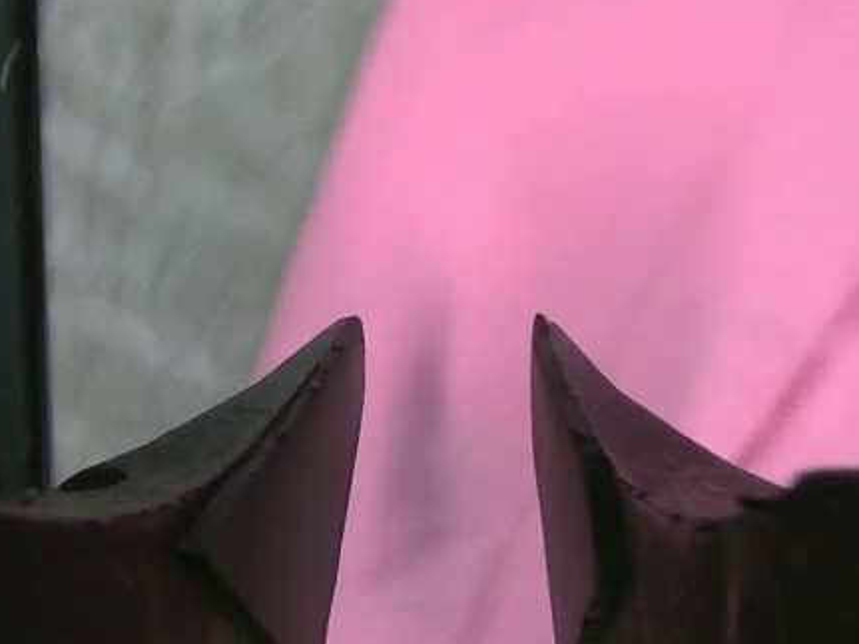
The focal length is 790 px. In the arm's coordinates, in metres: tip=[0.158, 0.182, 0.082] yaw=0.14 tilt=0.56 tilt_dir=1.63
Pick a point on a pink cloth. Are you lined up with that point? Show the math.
Pink cloth: pixel (724, 94)
Where the gripper would land: (442, 222)
Gap right in the image ≈ 0.078 m
Gap up in the image ≈ 0.036 m
Image right, in the arm's axes = (cos(yaw), sin(yaw)) = (cos(0.14), sin(0.14)) = (0.990, 0.140)
Image up, in the arm's axes = (-sin(yaw), cos(yaw)) = (-0.140, 0.990)
Move = gap right × image right + gap up × image up = 0.078 × (0.990, 0.140) + 0.036 × (-0.140, 0.990) = (0.072, 0.047) m
Goal = tip + move = (0.158, 0.182) + (0.072, 0.047) = (0.230, 0.229) m
Length of the move = √(0.072² + 0.047²) = 0.086 m
Lined up (within 0.02 m)? 0.086 ≥ 0.02, so no
